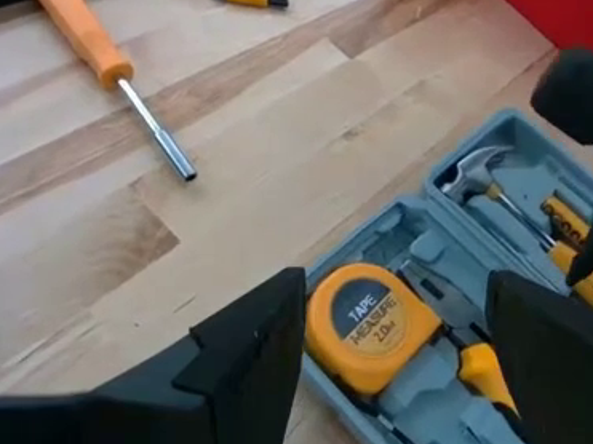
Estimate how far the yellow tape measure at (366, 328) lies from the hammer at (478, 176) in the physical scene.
around 0.143m

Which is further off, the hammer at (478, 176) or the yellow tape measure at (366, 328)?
the hammer

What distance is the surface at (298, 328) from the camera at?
around 0.097m

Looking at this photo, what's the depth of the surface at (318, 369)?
around 0.244m

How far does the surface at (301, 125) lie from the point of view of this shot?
around 0.346m

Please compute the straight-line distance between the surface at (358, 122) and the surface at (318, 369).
around 0.184m

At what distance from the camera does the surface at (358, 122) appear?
around 0.359m

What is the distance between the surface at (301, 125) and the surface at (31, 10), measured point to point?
around 0.186m

